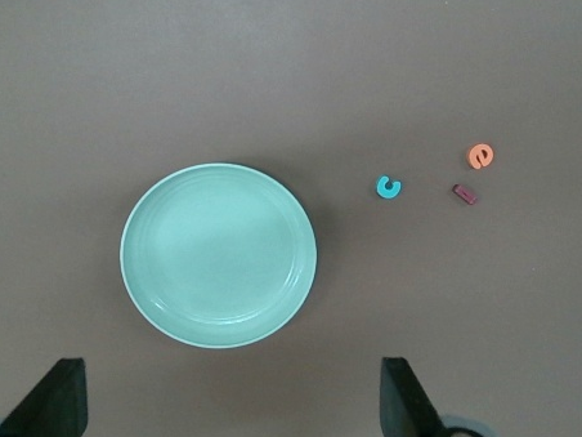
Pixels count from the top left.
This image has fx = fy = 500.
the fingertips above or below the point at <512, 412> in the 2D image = above
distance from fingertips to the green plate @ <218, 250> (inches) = 14
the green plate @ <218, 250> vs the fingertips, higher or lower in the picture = higher
